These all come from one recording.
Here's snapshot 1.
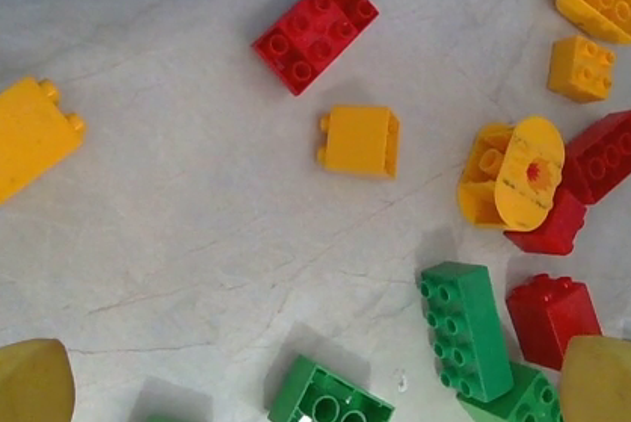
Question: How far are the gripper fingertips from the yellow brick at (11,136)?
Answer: About 0.166 metres straight-line.

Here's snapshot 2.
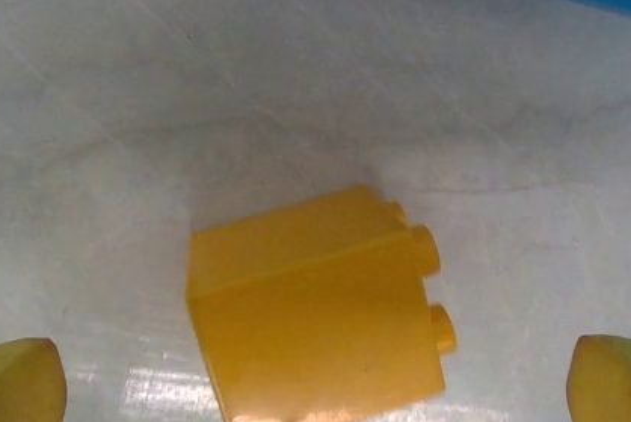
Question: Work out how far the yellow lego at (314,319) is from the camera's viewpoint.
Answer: 0.098 metres.

